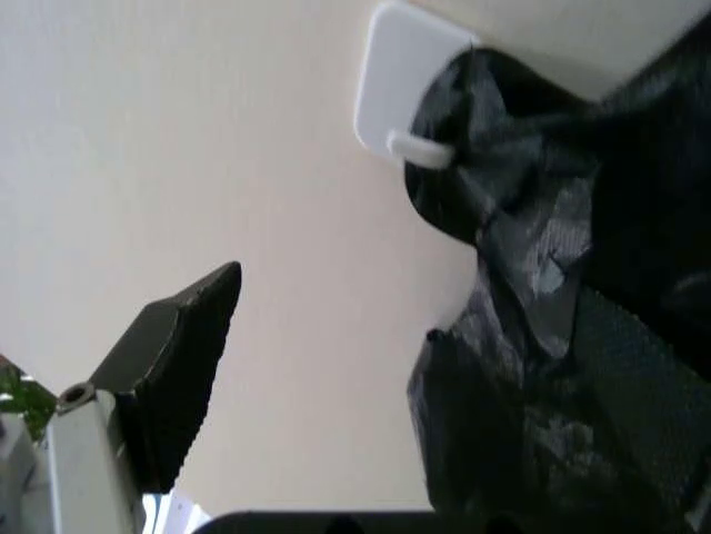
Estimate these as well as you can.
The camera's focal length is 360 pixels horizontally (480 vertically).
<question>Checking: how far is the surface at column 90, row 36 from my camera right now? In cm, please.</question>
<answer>22.7 cm.</answer>
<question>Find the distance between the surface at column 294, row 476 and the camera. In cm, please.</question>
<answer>36.7 cm.</answer>
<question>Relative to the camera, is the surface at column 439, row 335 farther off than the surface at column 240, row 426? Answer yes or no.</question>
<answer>No.</answer>
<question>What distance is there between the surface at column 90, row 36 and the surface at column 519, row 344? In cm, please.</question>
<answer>28.1 cm.</answer>
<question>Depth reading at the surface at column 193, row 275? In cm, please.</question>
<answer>29.2 cm.</answer>
